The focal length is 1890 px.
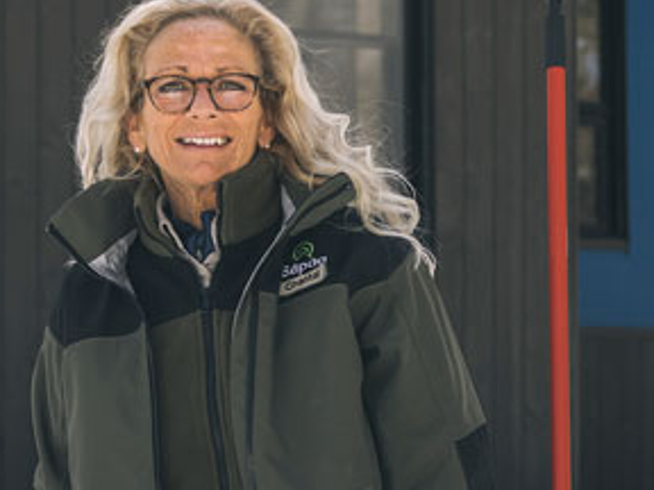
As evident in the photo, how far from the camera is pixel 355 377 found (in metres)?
2.49

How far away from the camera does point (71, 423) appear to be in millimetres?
2617

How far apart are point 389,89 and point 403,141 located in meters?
0.23

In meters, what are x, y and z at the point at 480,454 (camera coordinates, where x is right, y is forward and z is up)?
(0.20, 2.53, -0.28)

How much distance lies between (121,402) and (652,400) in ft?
31.7

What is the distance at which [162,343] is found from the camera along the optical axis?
2.58m

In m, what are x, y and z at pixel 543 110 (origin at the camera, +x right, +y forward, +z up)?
(0.94, 8.20, 0.58)

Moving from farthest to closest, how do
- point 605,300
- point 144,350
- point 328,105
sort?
1. point 605,300
2. point 328,105
3. point 144,350

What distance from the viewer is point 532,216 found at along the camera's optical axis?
27.1 ft

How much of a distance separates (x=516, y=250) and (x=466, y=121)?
23.7 inches

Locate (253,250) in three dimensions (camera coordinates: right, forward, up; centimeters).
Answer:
(-10, 262, -1)

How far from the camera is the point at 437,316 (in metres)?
2.57

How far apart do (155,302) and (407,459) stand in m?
0.41

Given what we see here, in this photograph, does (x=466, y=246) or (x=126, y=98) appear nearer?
(x=126, y=98)

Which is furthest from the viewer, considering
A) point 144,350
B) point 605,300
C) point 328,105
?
point 605,300

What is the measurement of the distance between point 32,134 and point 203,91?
495 centimetres

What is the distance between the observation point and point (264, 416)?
246cm

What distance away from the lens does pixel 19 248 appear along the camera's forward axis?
24.6 ft

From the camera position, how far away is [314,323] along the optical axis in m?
2.50

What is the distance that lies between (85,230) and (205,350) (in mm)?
265

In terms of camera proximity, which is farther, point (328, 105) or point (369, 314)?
point (328, 105)

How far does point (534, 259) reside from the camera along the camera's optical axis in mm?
8254

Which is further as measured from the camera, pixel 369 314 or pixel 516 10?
pixel 516 10
